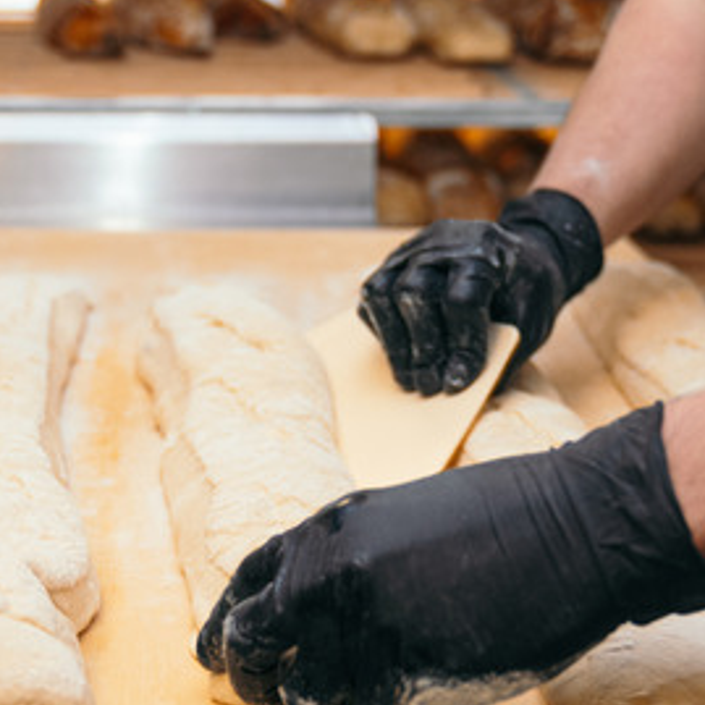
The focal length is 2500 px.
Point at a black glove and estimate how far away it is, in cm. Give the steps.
Position in the image: (459, 585)
Opposite edges: (203, 664), (680, 512)
Apparent size = √((680 - 203)² + (664 - 512)²) = 501 px
Physical size ≈ 21.3 cm
Depth = focal length × physical size / apparent size = 2500 × 21.3 / 501 = 106.3 cm
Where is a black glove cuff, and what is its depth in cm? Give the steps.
Position in the image: (640, 522)
Opposite edges: (604, 425), (680, 611)
Apparent size = √((680 - 604)² + (611 - 425)²) = 201 px
Physical size ≈ 8.4 cm
Depth = focal length × physical size / apparent size = 2500 × 8.4 / 201 = 104.5 cm
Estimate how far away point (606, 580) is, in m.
1.05
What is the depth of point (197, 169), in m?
2.02
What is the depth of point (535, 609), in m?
1.06
